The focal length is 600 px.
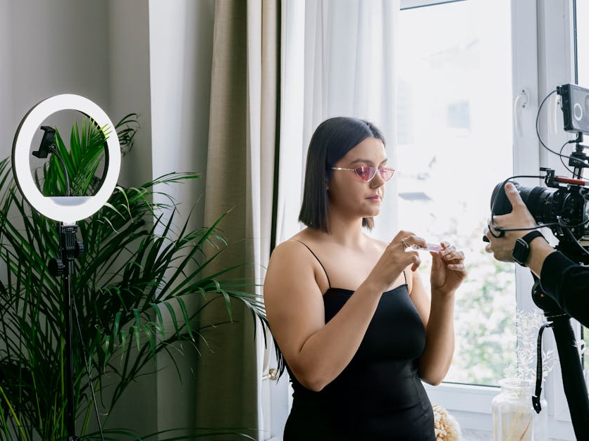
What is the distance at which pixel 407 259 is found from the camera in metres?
1.23

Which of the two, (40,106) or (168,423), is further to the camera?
(168,423)

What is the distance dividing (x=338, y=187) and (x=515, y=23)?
3.35ft

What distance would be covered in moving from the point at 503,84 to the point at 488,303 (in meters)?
0.76

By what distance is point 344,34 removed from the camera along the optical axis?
78.8 inches

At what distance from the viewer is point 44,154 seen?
1.26m

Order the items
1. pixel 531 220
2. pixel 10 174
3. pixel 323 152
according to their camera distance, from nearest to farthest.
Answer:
pixel 531 220 < pixel 323 152 < pixel 10 174

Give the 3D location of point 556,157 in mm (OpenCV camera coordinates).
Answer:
(846, -203, 1915)

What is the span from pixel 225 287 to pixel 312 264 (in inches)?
17.7

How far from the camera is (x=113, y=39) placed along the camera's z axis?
2088 mm

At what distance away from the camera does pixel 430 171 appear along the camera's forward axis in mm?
2145

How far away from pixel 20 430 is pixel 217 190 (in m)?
0.90

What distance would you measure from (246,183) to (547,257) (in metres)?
1.07

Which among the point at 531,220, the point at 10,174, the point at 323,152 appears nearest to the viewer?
the point at 531,220

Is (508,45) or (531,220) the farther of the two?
(508,45)

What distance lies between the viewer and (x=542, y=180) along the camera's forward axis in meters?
1.90

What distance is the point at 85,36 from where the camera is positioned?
83.0 inches

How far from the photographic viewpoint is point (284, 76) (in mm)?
1969

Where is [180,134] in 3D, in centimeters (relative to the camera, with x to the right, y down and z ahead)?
(-38, -29, 200)

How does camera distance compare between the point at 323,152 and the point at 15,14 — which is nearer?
the point at 323,152

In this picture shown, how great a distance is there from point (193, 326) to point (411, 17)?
53.2 inches

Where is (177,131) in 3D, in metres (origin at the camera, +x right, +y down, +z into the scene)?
(-0.39, -0.30, 1.99)

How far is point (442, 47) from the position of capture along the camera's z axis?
2140 mm
